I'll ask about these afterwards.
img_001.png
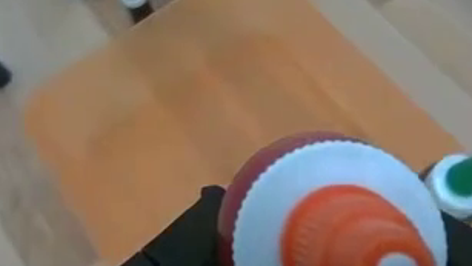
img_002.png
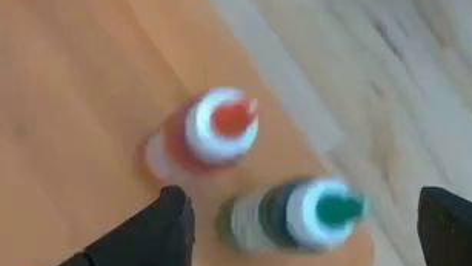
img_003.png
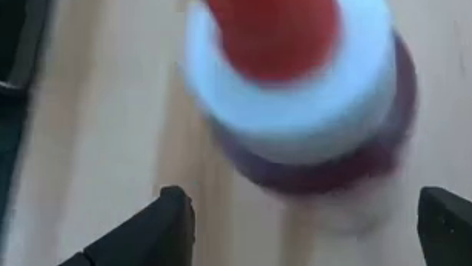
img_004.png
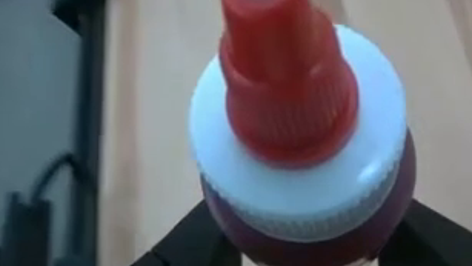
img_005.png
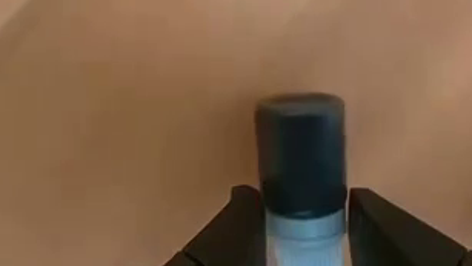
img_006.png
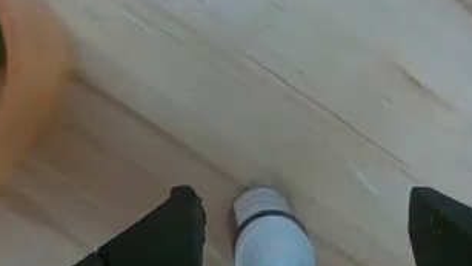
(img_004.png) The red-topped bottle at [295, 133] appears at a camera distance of 2.4 in.
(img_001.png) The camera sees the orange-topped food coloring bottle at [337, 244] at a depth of 2.5 in.
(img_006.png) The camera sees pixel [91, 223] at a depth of 5.6 in.
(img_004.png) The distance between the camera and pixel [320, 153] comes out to 2.6 in.
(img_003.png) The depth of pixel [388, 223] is 5.6 in.
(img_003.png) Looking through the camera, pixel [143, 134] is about 6.8 in away.
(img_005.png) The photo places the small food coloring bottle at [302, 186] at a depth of 3.7 in.
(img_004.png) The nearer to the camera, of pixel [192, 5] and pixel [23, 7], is pixel [192, 5].
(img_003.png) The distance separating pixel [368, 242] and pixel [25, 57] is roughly 5.4 in.
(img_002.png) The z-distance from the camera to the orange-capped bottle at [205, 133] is 7.9 in.
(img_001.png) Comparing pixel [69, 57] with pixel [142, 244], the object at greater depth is pixel [69, 57].
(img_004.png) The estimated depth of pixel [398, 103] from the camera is 2.8 in.
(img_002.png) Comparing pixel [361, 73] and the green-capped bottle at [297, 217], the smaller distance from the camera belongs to the green-capped bottle at [297, 217].
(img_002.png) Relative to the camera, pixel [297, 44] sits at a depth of 13.4 in.
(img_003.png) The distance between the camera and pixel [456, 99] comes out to 5.7 in.
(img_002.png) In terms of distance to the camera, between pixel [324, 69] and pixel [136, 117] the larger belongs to pixel [324, 69].
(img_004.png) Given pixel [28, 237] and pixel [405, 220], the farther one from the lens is pixel [28, 237].
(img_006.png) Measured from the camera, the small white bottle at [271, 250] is 4.3 in away.
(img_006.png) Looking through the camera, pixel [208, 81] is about 5.4 in away.
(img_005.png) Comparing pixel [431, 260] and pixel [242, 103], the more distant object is pixel [242, 103].
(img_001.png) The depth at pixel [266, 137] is 13.7 in.
